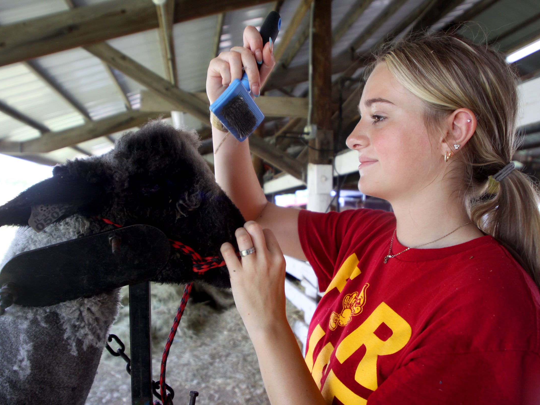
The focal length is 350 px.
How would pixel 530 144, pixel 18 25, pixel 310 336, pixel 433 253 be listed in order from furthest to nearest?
pixel 530 144, pixel 18 25, pixel 310 336, pixel 433 253

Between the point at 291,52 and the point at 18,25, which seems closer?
the point at 18,25

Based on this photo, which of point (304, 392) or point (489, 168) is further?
point (489, 168)

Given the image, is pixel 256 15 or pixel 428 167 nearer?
pixel 428 167

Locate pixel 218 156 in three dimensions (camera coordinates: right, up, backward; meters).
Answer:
(-0.16, 0.15, -1.09)

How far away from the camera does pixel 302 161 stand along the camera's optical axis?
4024mm

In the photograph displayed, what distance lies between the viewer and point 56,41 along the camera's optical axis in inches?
87.8

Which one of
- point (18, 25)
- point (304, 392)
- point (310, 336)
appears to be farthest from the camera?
point (18, 25)

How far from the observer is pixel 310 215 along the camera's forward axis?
4.22 ft

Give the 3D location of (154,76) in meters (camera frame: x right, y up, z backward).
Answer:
(-1.10, 1.21, -3.36)

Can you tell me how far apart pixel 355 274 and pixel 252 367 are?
1.66 m

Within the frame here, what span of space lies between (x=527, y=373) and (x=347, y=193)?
23.6 ft

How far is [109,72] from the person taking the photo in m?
4.16

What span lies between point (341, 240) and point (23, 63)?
356 centimetres

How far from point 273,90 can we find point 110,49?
369 centimetres

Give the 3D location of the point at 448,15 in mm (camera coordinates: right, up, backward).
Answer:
(2455, 2565, -4695)

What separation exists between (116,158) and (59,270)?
0.23 meters

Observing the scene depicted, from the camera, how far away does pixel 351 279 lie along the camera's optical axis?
996 millimetres

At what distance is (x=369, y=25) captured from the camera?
478 cm

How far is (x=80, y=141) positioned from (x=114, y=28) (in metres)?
3.41

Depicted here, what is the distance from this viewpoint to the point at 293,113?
3.38 meters

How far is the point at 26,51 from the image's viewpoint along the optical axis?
216 cm

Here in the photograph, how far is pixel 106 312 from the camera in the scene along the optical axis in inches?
29.1
